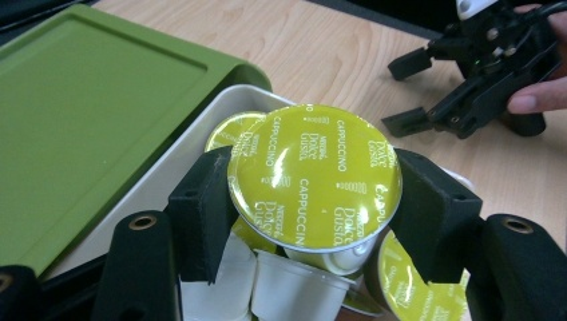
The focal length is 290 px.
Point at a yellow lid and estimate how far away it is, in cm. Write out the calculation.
Position in the image: (316, 177)
Opposite edges: (229, 178), (400, 178)
Apparent span = 400 - 229 = 171 px
Physical span ~ 5.4 cm
Depth = focal length * physical span / apparent span = 290 * 5.4 / 171 = 9.2 cm
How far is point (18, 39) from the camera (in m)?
0.162
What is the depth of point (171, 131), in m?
0.126
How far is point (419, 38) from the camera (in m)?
0.372
